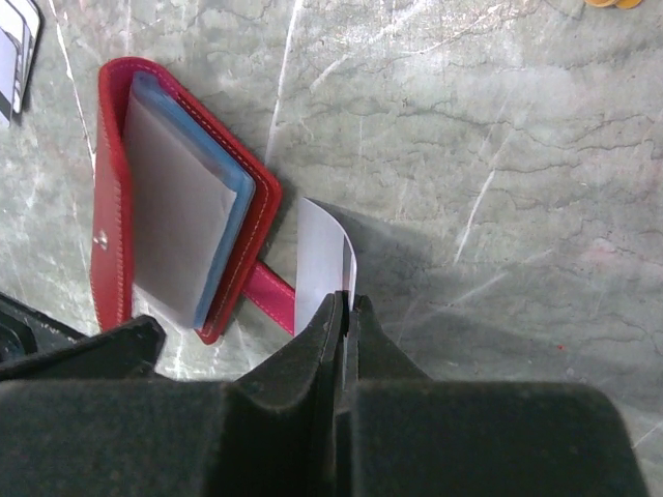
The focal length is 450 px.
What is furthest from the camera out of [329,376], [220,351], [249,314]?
[220,351]

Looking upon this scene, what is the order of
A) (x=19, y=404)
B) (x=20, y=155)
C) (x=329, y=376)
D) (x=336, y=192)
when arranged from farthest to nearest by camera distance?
(x=20, y=155) > (x=336, y=192) > (x=329, y=376) > (x=19, y=404)

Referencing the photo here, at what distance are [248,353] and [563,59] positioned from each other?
17.9 cm

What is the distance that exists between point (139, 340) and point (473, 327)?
0.12 m

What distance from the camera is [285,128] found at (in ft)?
0.51

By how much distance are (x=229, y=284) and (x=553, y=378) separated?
0.13 meters

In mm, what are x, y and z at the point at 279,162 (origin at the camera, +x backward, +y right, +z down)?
(-163, -18, -31)

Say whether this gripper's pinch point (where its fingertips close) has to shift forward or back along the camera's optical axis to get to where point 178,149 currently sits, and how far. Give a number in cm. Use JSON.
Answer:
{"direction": "forward", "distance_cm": 1.8}

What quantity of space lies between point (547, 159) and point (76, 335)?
1.104ft

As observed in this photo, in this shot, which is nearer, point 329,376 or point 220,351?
point 329,376

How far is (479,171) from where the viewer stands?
0.12 metres

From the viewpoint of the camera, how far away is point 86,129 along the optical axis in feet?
0.74

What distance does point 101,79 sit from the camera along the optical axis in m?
0.17

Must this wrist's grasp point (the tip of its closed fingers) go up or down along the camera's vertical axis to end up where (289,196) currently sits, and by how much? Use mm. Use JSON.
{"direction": "up", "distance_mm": 37}

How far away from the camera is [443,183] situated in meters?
0.13

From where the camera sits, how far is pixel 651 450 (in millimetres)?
124

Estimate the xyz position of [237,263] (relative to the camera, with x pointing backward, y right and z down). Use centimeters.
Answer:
(-18.4, -3.7, 0.6)

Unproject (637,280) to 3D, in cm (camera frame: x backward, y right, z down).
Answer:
(-10.9, 7.9, 0.8)

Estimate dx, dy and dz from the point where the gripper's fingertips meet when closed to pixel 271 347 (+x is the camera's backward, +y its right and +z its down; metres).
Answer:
(-0.058, -0.033, 0.027)

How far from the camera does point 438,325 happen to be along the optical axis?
0.492 ft

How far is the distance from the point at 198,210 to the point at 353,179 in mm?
63

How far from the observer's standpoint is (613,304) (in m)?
0.12

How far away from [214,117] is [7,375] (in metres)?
0.11

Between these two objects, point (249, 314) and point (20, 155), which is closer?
point (249, 314)

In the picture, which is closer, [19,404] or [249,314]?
[19,404]

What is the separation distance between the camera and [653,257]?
105 mm

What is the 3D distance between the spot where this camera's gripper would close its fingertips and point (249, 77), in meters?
0.09
